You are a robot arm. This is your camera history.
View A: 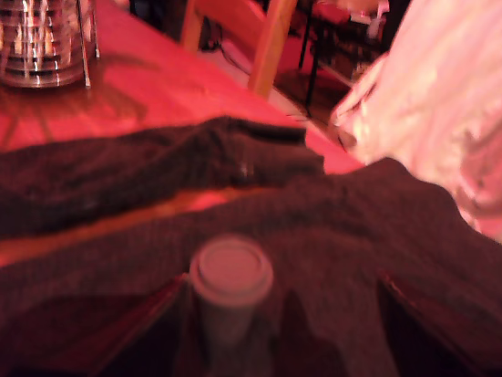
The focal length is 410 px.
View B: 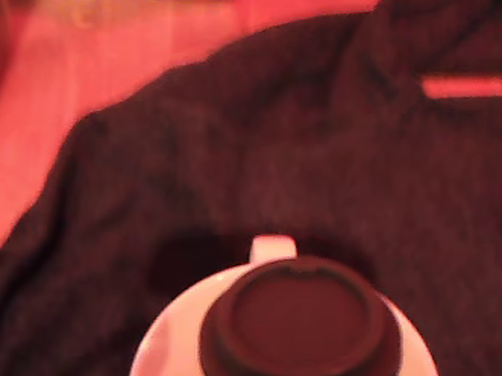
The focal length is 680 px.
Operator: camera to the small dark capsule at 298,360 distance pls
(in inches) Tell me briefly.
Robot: Roughly 3.8 inches.
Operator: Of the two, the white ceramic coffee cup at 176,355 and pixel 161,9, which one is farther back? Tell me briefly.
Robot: Pixel 161,9 sits farther back.
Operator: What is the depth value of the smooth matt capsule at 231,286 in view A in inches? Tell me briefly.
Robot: About 6.6 inches.
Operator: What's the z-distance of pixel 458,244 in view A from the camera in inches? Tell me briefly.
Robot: Roughly 10.0 inches.
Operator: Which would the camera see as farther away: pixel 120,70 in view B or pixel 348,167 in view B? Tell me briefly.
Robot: Pixel 120,70 in view B is further away.
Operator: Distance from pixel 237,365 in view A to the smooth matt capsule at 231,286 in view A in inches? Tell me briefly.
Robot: About 1.5 inches, straight-line.
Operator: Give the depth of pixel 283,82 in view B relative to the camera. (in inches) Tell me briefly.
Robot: Roughly 13.9 inches.
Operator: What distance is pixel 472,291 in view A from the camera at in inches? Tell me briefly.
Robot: The depth is 8.7 inches.
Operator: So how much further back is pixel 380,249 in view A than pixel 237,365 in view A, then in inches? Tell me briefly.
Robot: About 2.6 inches.
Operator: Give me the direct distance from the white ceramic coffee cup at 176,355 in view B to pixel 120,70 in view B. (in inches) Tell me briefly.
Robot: Roughly 9.2 inches in a straight line.
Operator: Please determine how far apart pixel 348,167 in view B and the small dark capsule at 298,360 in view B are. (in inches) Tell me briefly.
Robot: roughly 9.5 inches
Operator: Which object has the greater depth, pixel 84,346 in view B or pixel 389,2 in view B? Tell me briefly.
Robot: My answer is pixel 389,2 in view B.
